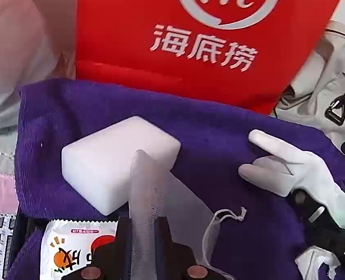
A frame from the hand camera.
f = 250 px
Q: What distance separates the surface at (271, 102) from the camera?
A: approx. 27.3 cm
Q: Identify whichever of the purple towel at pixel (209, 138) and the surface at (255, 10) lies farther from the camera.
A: the purple towel at pixel (209, 138)
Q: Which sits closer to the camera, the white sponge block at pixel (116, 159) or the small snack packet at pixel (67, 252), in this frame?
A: the small snack packet
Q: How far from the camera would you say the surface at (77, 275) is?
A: approx. 6.7 cm
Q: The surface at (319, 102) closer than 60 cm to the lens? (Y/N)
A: Y
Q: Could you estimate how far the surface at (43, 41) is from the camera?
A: approx. 19.1 cm
